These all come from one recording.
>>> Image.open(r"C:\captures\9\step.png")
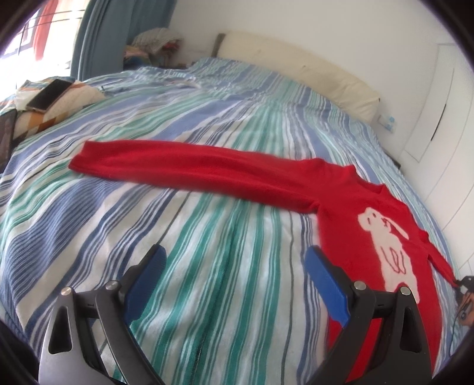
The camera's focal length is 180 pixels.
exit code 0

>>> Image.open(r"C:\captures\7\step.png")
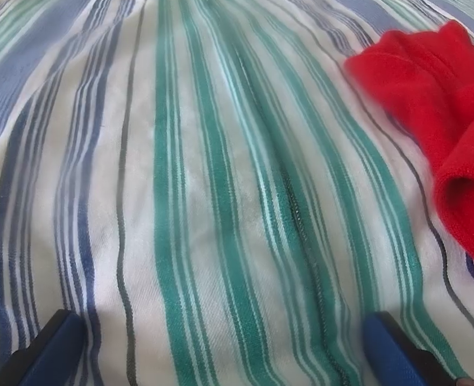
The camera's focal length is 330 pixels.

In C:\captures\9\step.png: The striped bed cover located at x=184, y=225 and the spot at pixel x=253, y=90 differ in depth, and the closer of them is the striped bed cover located at x=184, y=225.
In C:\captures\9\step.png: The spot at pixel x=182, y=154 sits 22.5 cm from the camera.
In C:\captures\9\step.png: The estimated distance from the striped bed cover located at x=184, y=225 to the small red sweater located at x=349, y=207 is 25.9 cm.
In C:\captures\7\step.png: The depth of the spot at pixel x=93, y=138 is 12.9 cm.
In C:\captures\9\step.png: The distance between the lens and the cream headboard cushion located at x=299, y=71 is 123.7 cm.
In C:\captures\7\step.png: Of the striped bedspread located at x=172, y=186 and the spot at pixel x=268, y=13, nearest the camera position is the striped bedspread located at x=172, y=186.
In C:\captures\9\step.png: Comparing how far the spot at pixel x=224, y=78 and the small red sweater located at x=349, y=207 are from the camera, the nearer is the small red sweater located at x=349, y=207.
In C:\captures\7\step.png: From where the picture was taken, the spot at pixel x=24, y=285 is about 8.5 cm away.
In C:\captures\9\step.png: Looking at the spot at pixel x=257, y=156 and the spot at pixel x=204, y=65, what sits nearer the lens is the spot at pixel x=257, y=156.
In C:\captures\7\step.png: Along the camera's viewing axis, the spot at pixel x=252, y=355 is 7.6 cm out.
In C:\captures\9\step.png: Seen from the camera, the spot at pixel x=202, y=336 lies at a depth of 9.2 cm.
